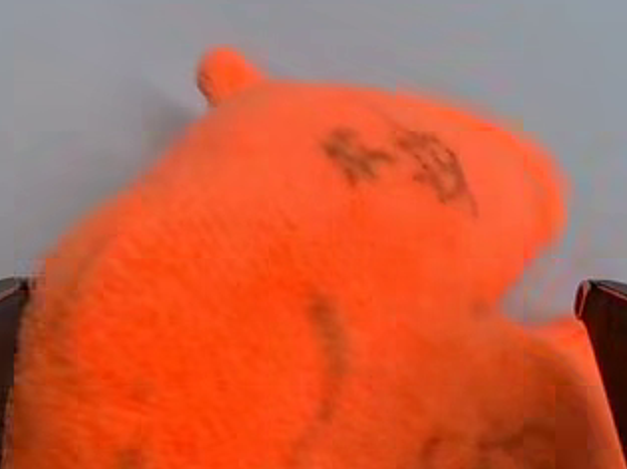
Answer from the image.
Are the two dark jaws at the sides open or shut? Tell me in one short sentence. The jaws are open, spread wide apart.
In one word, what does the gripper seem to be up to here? Grasping
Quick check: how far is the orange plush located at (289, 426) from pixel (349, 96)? 51mm.
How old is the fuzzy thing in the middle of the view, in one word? Unknown
